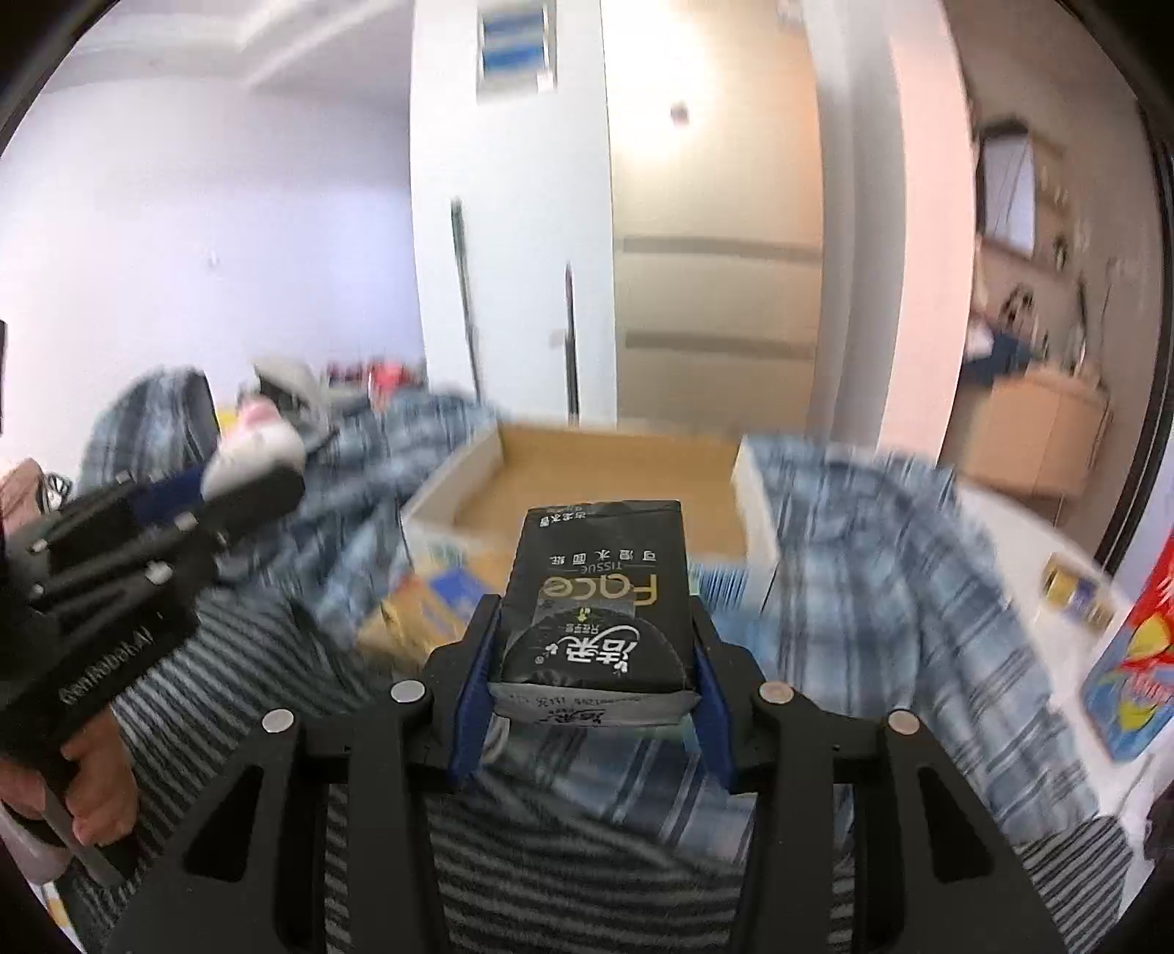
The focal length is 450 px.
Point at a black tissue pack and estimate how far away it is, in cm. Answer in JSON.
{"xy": [593, 643], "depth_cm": 9.5}
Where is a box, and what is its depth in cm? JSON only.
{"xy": [467, 518], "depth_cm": 35.8}
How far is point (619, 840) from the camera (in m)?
0.128
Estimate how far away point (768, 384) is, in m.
1.053
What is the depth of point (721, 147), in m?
0.795
